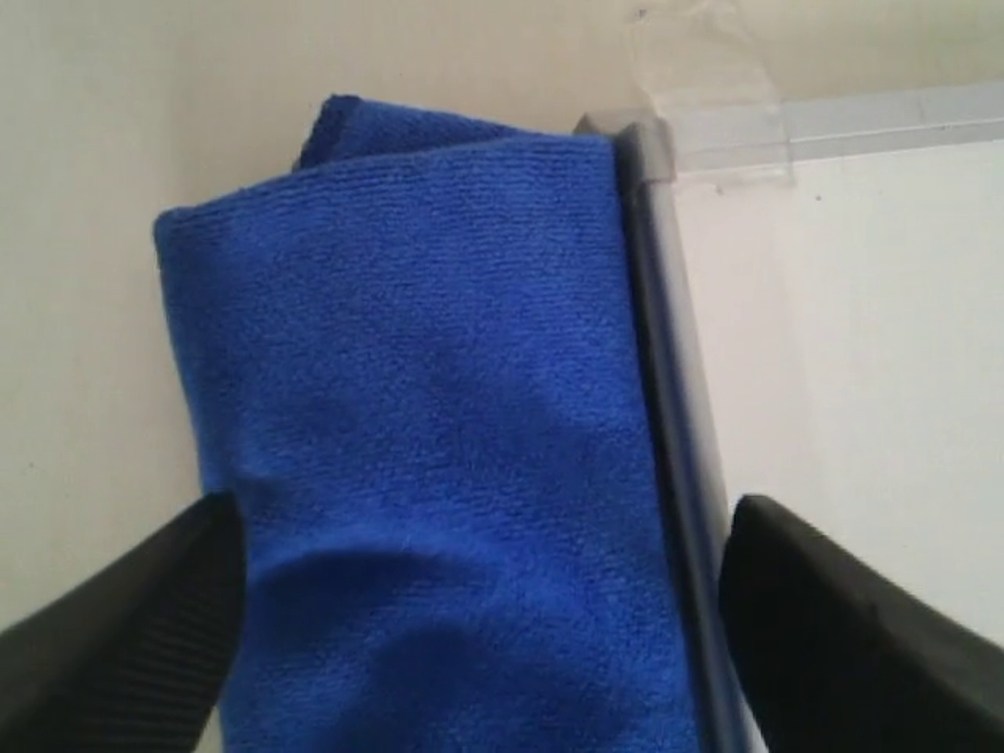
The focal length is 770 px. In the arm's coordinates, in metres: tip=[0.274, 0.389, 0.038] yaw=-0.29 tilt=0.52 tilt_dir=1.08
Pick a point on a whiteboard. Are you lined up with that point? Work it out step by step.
Whiteboard: pixel (847, 344)
Going straight down, the gripper lands at: (496, 550)
Offset right in the picture ~ 0.077 m
Offset up in the picture ~ 0.040 m
Picture right, in the arm's axes = (cos(yaw), sin(yaw)) = (cos(-0.29), sin(-0.29)) = (0.958, -0.286)
Picture up, in the arm's axes = (-sin(yaw), cos(yaw)) = (0.286, 0.958)
Move = offset right * picture right + offset up * picture up = 0.077 * (0.958, -0.286) + 0.040 * (0.286, 0.958) = (0.085, 0.016) m
New position = tip + move = (0.274, 0.389) + (0.085, 0.016) = (0.359, 0.405) m
Length of the move = sqrt(0.085**2 + 0.016**2) = 0.086 m
Lined up (within 0.02 m)? 0.086 >= 0.02, so no
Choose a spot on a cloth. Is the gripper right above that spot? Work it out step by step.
Cloth: pixel (425, 469)
Going straight down, the gripper lands at: (496, 550)
Offset right in the picture ~ -0.011 m
Offset up in the picture ~ 0.012 m
Picture right, in the arm's axes = (cos(yaw), sin(yaw)) = (cos(-0.29), sin(-0.29)) = (0.958, -0.286)
Picture up, in the arm's axes = (-sin(yaw), cos(yaw)) = (0.286, 0.958)
Move = offset right * picture right + offset up * picture up = -0.011 * (0.958, -0.286) + 0.012 * (0.286, 0.958) = (-0.007, 0.015) m
New position = tip + move = (0.274, 0.389) + (-0.007, 0.015) = (0.267, 0.404) m
Length of the move = sqrt((-0.007)**2 + 0.015**2) = 0.017 m
Lined up (within 0.02 m)? 0.017 < 0.02, so yes
